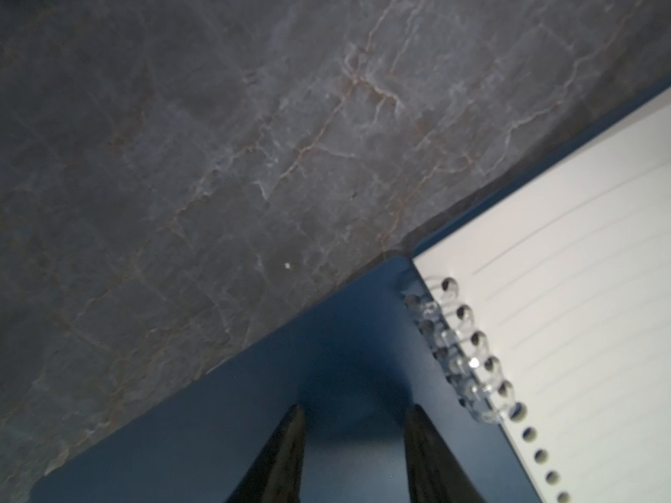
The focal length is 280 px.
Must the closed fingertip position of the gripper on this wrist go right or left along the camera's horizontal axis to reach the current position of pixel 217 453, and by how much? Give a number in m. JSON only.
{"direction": "left", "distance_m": 0.048}

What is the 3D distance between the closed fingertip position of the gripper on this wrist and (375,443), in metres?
0.015

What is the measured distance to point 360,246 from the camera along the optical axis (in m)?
0.091

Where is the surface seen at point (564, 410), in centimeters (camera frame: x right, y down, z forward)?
(8.2, 5.3, 9.3)

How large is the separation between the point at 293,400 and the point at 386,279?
0.164 feet

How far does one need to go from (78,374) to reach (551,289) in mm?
158

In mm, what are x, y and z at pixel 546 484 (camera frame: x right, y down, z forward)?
(78, 80, 96)

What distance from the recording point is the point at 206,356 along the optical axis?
9.6 centimetres

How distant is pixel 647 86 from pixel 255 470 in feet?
0.504

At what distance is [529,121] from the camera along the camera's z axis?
3.34 inches

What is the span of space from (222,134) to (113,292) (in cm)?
5.8

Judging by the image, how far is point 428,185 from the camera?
0.289ft

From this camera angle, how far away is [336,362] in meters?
0.095

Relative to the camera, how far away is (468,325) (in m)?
0.088

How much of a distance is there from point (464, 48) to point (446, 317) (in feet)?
0.257

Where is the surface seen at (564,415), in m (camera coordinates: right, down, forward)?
(0.082, 0.054, 0.093)

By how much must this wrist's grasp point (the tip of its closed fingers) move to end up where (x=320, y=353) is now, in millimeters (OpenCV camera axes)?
(-13, -19, 1)

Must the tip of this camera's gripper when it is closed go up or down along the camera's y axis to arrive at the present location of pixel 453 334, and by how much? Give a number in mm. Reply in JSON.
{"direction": "up", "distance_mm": 26}

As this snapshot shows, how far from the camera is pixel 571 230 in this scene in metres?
0.087

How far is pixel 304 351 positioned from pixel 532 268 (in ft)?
0.264

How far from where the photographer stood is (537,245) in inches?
3.46

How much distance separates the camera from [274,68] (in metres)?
0.086
